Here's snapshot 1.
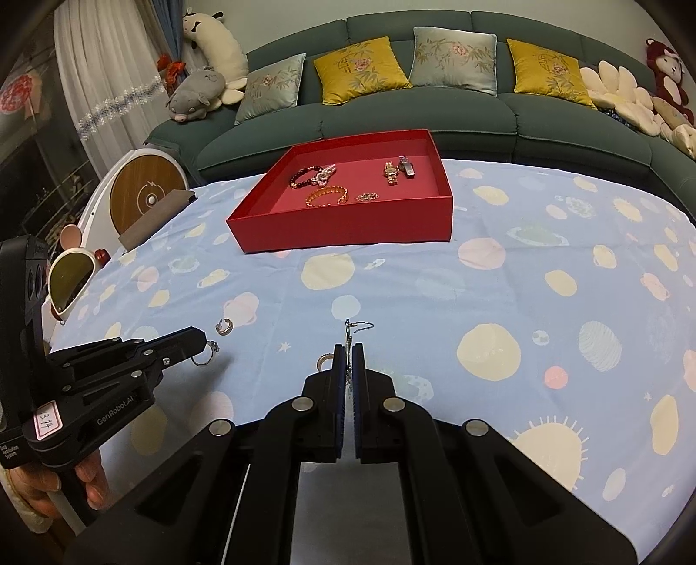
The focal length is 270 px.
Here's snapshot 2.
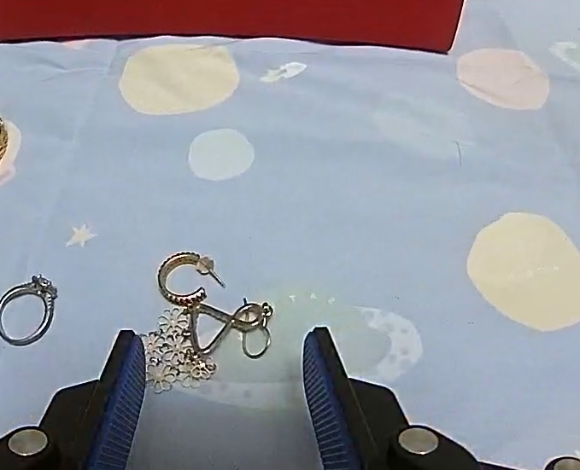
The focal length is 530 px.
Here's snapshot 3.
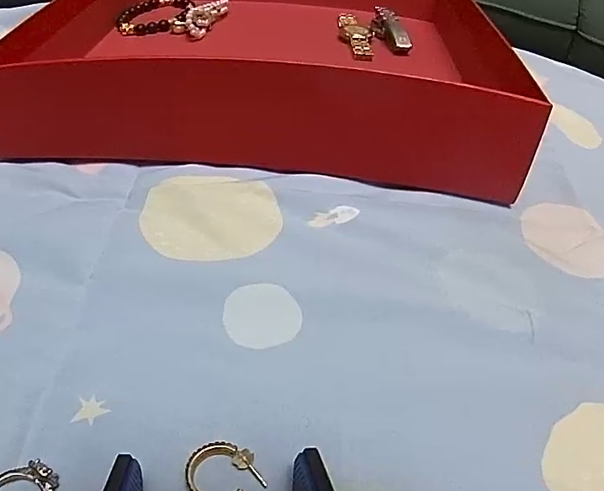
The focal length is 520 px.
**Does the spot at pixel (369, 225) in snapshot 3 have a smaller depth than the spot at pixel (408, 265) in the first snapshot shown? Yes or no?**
yes

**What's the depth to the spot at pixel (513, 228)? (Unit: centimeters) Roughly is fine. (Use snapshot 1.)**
24 cm

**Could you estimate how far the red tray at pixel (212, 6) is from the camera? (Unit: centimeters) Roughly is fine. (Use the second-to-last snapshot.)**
22 cm

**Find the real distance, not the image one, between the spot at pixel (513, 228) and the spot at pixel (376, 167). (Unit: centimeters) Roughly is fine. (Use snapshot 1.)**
24 cm

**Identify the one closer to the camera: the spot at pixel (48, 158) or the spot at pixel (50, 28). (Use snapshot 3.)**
the spot at pixel (48, 158)

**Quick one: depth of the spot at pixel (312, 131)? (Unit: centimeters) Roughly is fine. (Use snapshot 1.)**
89 cm

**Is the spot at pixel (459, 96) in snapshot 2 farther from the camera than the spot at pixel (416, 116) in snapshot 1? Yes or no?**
no

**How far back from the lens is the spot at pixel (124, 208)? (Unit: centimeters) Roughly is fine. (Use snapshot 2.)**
18 cm

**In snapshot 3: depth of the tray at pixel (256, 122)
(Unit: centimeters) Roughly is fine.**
20 cm

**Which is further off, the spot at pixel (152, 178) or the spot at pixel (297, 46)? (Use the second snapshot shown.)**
the spot at pixel (297, 46)

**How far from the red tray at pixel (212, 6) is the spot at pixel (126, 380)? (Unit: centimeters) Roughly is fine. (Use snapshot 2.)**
18 cm

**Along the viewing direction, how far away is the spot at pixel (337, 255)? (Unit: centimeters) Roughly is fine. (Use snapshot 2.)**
17 cm

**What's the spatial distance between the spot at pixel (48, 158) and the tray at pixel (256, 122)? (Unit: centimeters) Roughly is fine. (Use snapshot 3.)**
10 cm

